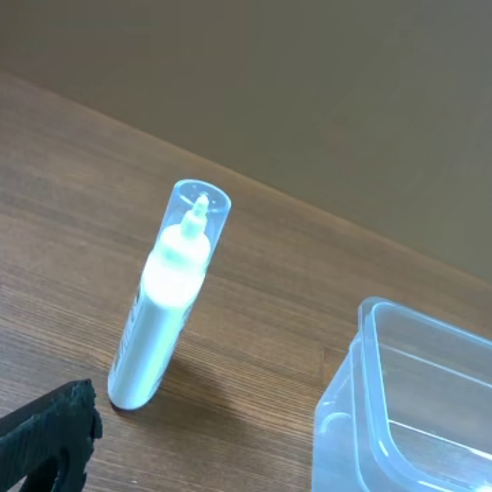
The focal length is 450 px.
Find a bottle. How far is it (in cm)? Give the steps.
Position in the image: (197, 211)
Edges: (138, 286), (192, 306)
Span in pixels = √((192 − 138)² + (306 − 286)²) = 58 px
Physical span ≈ 2.8 cm
Distance from the camera = focal length × physical span / span in pixels = 450 × 2.8 / 58 = 21.7 cm
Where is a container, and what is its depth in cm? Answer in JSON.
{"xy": [422, 402], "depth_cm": 31.3}
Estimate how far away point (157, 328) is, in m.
0.223
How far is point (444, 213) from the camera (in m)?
0.615
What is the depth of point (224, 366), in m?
0.319
